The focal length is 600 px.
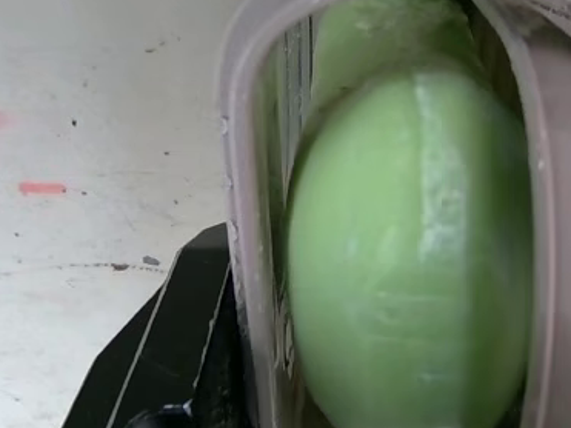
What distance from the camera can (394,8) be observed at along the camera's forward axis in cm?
6.9

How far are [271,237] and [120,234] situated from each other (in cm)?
8.7

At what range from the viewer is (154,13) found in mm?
123

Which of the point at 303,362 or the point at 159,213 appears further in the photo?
the point at 159,213

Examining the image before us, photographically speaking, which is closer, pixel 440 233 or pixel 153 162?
pixel 440 233

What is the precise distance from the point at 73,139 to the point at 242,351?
3.37 inches

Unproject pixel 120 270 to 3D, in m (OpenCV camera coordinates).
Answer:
(-0.039, 0.013, 0.147)

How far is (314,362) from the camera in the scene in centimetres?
6.2

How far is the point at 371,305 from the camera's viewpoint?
5.6 centimetres

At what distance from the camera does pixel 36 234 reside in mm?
146

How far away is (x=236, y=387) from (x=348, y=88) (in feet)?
0.116

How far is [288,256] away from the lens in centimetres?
6.3

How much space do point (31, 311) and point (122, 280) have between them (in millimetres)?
26

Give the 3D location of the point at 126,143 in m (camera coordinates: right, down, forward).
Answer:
(-0.035, -0.016, 0.135)

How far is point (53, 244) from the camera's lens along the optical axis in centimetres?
14.6

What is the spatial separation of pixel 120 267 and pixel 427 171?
0.353 feet

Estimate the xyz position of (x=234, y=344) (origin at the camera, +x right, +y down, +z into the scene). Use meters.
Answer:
(-0.006, 0.014, 0.068)

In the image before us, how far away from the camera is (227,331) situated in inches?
2.61

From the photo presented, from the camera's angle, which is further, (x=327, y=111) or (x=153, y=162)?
(x=153, y=162)

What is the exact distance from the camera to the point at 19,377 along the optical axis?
0.163 meters
